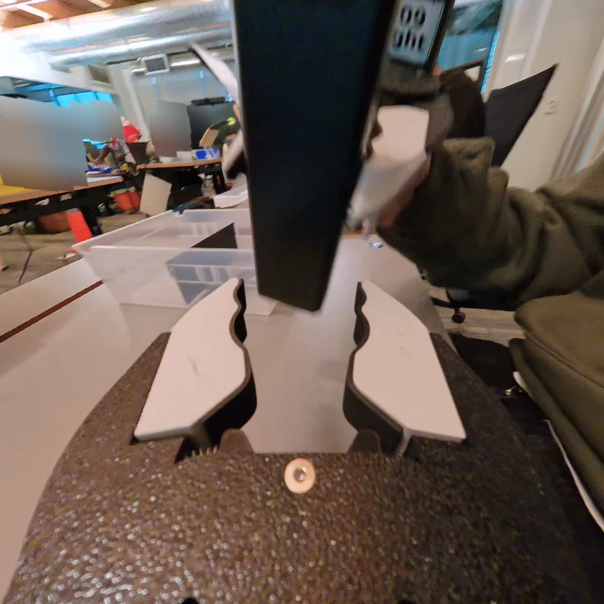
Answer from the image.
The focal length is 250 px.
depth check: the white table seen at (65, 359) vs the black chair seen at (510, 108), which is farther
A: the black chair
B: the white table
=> A
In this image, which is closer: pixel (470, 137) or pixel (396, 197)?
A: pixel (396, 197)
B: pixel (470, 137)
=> A
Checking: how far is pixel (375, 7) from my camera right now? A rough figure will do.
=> 3 in
